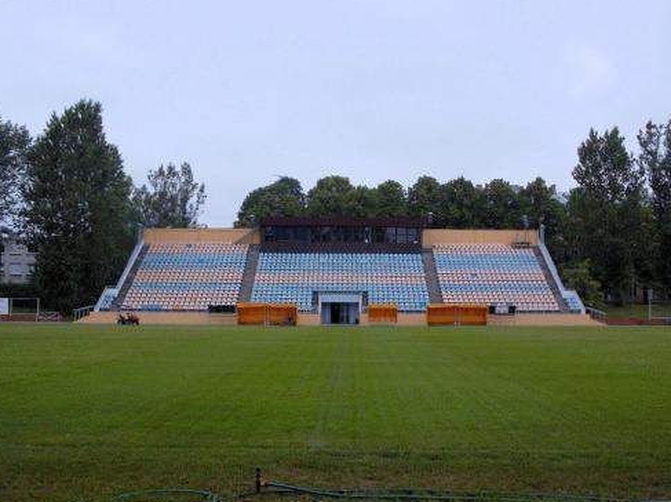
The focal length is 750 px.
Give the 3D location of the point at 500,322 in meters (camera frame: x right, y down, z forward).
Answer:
(13.67, 5.87, 62.23)

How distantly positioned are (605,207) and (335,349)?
2116 inches

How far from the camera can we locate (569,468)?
8333 mm

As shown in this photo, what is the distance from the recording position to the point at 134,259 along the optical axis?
7319 centimetres

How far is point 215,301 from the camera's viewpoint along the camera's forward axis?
2628 inches

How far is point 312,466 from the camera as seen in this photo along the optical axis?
333 inches

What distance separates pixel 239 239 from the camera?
258 ft

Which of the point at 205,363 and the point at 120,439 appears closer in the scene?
the point at 120,439

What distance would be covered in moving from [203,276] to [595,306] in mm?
36971

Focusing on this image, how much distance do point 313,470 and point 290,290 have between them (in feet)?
199

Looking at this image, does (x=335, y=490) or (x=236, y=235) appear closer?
(x=335, y=490)

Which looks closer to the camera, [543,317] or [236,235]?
[543,317]

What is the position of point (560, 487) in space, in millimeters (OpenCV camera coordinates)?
(2256, 2373, 7572)

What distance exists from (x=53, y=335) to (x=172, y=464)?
29300 millimetres

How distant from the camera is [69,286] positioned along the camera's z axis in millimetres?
67094

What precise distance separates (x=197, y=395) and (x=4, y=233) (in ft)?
228

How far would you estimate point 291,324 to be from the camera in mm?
61155

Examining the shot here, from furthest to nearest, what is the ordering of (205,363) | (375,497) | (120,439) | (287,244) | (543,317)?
(287,244) → (543,317) → (205,363) → (120,439) → (375,497)

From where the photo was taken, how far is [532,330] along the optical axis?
48602 mm

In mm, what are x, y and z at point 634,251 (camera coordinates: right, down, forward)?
(28975, 69, 72860)

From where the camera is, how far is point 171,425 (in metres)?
10.9

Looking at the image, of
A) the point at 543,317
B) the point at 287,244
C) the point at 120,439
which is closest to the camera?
the point at 120,439

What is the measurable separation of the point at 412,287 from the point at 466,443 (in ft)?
196
